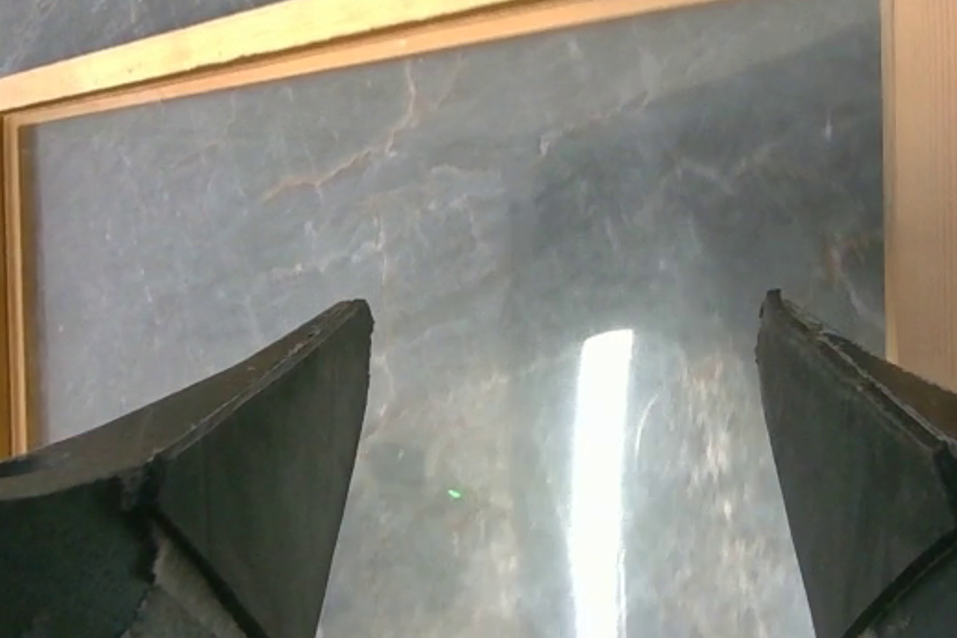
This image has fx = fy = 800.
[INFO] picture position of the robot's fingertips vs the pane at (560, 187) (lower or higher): lower
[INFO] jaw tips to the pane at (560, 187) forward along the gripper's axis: 5.8 centimetres
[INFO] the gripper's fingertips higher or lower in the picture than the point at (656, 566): higher
